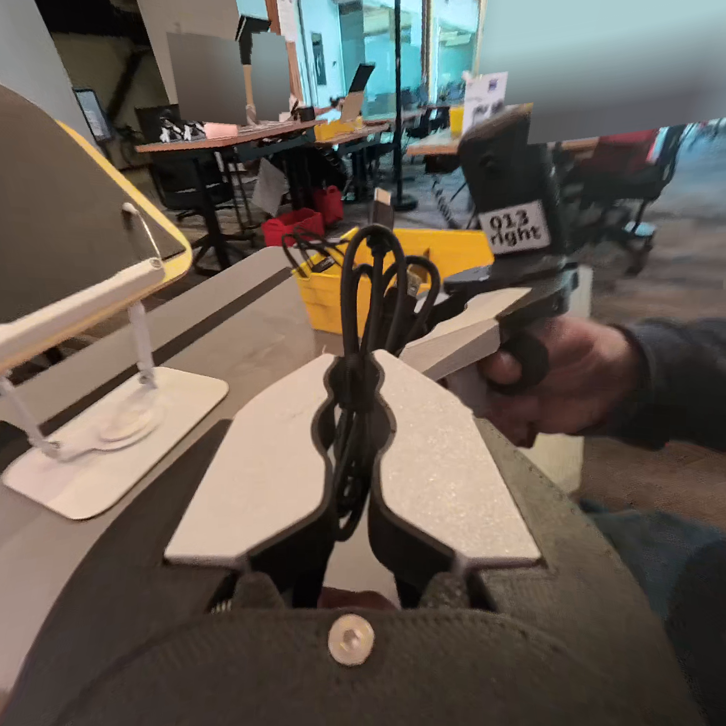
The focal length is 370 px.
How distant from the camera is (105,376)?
1.794 feet

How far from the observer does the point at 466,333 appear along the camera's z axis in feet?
0.538

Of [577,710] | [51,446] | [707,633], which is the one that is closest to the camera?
[577,710]

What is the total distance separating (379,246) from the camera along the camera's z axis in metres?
0.161

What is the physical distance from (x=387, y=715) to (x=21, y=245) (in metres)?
0.457

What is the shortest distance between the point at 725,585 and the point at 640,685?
0.347m

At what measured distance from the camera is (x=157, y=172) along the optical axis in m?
2.807

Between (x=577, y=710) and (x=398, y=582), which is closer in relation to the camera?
(x=577, y=710)

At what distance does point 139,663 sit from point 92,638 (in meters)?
0.012

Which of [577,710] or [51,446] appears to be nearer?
[577,710]

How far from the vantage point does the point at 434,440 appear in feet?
0.283

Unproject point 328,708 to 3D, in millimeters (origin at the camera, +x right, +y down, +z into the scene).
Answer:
(-4, 41, 40)

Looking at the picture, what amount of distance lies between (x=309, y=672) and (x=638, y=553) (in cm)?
39.6

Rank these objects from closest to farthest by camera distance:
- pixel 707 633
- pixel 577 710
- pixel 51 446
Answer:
1. pixel 577 710
2. pixel 707 633
3. pixel 51 446

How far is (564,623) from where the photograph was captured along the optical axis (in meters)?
0.053

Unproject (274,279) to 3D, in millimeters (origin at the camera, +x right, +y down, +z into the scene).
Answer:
(-195, -179, 805)

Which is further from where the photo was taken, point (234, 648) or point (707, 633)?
point (707, 633)

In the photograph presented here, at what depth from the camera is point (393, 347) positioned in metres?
0.158

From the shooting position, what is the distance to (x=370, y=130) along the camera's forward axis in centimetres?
345.8

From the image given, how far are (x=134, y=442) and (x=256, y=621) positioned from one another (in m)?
0.454

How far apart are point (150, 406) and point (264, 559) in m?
0.479

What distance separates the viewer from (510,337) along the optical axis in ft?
0.610

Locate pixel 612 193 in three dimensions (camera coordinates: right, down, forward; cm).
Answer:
(141.1, -95.7, 219.6)
